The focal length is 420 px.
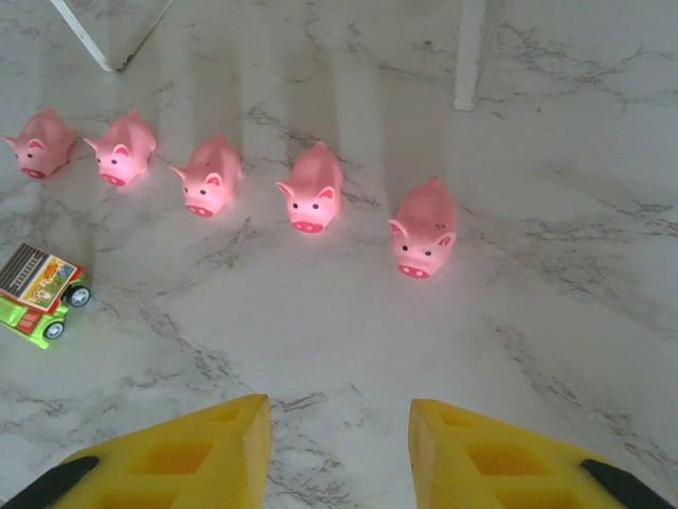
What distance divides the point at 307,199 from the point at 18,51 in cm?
35.9

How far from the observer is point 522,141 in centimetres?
24.3

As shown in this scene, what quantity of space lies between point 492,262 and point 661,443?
101mm

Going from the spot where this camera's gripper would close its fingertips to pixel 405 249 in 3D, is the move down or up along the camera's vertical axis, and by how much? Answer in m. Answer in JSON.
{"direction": "up", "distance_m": 0.040}

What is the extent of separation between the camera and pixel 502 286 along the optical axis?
208 millimetres

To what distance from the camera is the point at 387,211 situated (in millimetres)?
239

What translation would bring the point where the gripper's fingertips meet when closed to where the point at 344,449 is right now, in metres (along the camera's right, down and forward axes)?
(0.002, 0.051, 0.096)

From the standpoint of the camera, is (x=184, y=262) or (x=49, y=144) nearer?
(x=184, y=262)

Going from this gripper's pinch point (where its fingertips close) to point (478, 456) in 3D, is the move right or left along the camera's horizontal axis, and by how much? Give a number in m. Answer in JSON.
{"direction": "right", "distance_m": 0.023}

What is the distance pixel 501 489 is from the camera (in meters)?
0.057

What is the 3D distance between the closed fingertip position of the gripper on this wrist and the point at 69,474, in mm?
52

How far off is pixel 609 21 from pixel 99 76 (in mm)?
384

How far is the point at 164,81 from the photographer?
326mm

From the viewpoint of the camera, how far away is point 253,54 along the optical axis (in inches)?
12.60

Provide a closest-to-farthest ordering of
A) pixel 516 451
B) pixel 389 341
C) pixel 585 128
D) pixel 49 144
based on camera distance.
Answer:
1. pixel 516 451
2. pixel 389 341
3. pixel 585 128
4. pixel 49 144

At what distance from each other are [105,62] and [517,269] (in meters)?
0.341

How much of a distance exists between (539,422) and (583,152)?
0.150 metres

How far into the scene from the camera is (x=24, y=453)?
21.5cm

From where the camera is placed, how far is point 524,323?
0.652 ft

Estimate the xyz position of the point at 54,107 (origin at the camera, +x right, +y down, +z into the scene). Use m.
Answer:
(-0.232, -0.123, 0.337)

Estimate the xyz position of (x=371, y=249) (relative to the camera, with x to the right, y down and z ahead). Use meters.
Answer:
(0.018, -0.005, 0.230)

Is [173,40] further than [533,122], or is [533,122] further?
[173,40]

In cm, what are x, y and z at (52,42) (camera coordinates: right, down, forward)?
(-26.2, -19.7, 37.8)

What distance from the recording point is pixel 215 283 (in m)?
0.239

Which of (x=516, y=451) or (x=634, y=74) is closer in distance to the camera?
(x=516, y=451)

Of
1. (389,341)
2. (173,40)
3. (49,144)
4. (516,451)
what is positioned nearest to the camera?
(516,451)
